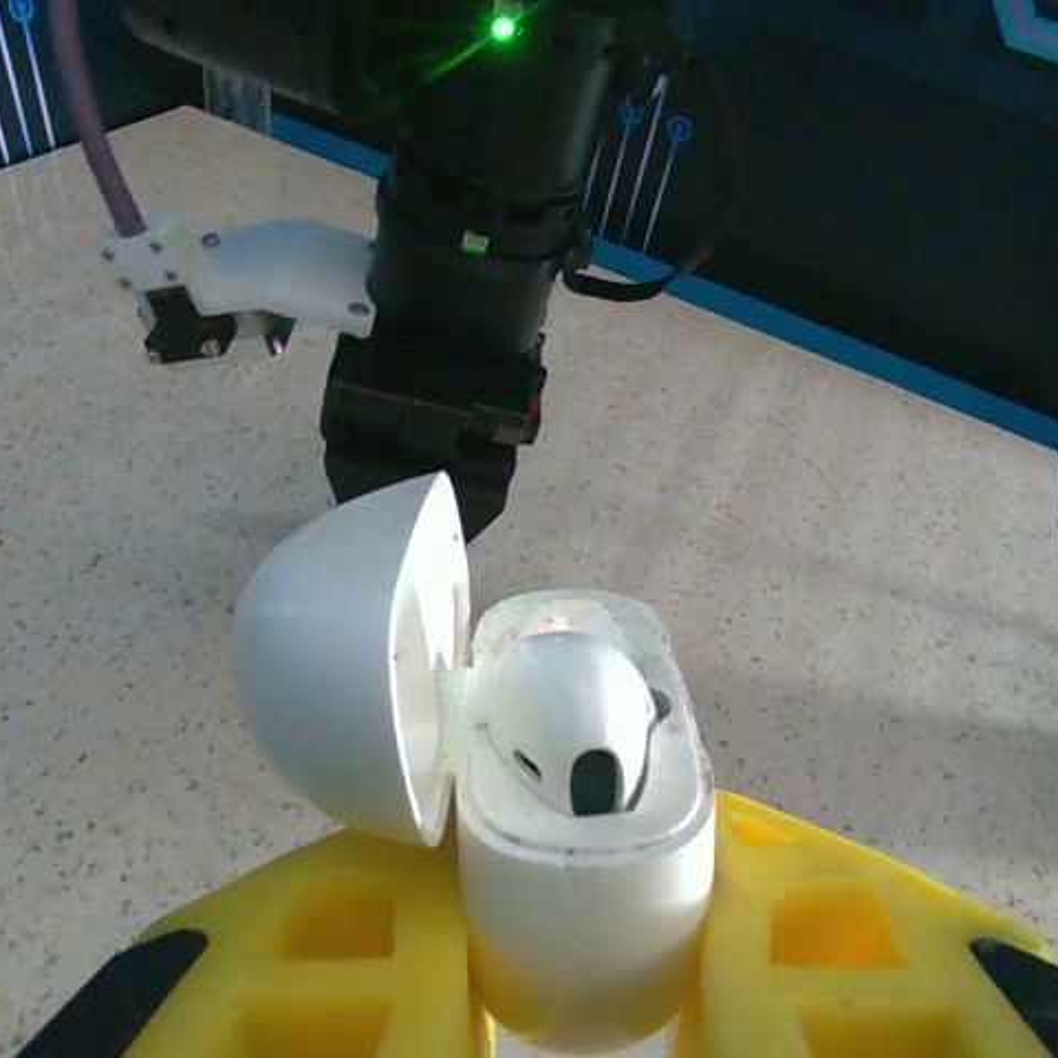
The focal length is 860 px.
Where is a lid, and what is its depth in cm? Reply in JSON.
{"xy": [355, 616], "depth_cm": 6.0}
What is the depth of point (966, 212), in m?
0.566
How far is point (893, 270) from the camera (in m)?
0.605
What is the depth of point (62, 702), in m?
0.306
